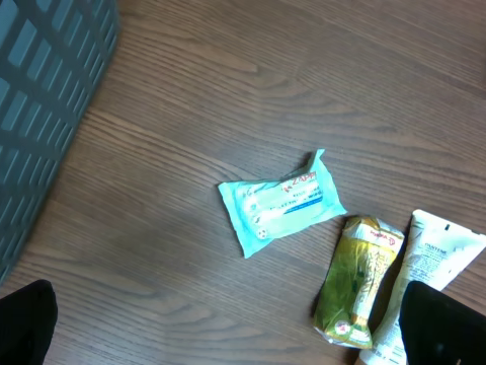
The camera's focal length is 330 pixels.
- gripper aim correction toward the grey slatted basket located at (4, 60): left 0.119 m, up 0.055 m
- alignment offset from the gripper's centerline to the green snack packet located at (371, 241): right 0.155 m, down 0.134 m
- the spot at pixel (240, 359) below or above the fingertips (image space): below
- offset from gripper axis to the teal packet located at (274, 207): right 0.054 m, down 0.103 m
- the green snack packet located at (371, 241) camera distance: 0.344 m
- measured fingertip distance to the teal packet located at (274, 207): 0.259 m
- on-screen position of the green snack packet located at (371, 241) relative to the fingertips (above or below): above
